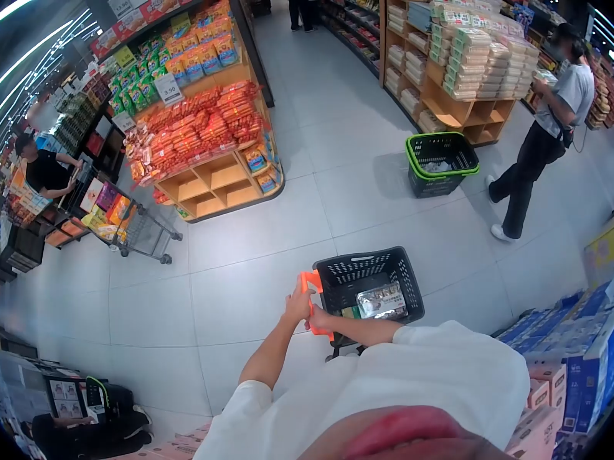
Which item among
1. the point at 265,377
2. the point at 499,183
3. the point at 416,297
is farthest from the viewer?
the point at 499,183

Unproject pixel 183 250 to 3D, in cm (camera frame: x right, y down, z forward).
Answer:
(-104.1, 18.7, 181.6)

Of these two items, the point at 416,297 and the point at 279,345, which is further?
the point at 416,297

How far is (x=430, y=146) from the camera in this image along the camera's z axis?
58.70 inches

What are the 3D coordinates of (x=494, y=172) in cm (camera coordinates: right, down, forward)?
(168.5, -48.6, 159.3)

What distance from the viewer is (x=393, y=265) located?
1.260 m

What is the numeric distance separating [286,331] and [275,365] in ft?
0.364

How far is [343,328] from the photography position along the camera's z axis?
575 millimetres

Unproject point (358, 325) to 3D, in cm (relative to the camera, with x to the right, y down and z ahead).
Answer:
(12.8, 24.1, 55.3)

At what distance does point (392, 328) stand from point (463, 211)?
4.992 feet

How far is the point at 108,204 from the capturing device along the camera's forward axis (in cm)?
138.3

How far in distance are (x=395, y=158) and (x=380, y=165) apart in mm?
173

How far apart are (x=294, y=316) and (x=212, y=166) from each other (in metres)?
1.426

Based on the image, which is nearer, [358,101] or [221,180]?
[221,180]

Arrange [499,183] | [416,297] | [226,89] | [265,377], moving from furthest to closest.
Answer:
[499,183], [226,89], [416,297], [265,377]

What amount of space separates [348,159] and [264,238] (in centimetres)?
97.1

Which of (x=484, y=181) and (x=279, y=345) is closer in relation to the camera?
(x=279, y=345)

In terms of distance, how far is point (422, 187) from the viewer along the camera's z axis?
1.514m

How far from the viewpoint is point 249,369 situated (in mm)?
435

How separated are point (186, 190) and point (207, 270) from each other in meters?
0.639

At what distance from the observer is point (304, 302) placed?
685 mm

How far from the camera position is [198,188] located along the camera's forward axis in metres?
1.511

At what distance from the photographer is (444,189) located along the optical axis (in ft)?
5.300
